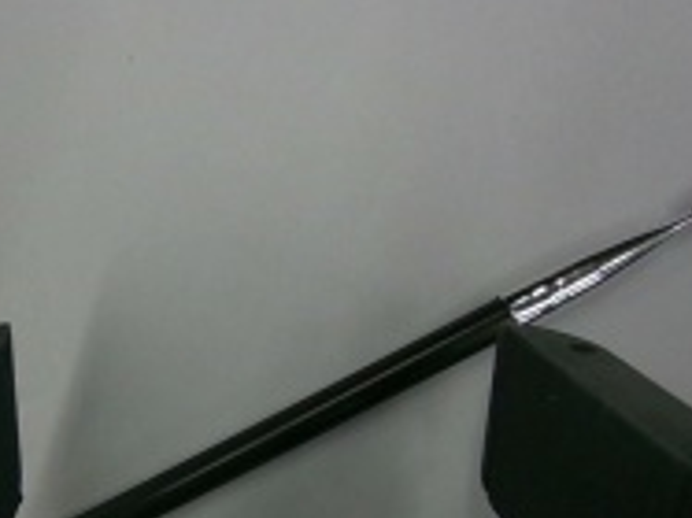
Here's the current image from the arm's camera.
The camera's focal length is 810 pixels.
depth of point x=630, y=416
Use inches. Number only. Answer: 3.1
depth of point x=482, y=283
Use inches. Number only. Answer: 5.0
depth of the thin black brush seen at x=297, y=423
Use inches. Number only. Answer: 4.7
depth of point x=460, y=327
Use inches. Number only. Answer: 4.9
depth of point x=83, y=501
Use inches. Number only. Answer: 4.6
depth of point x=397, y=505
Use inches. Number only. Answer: 4.8
